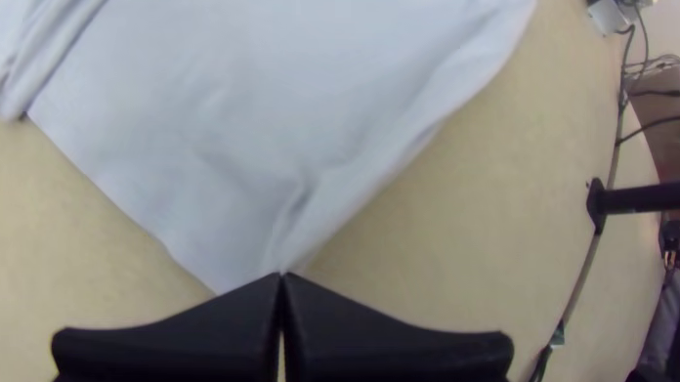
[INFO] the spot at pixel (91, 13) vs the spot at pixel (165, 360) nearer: the spot at pixel (165, 360)
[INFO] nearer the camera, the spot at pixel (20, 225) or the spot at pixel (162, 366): the spot at pixel (162, 366)
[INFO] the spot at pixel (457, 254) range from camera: 9.5 in
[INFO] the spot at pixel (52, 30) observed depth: 6.4 in
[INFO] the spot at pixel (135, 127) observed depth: 7.1 in
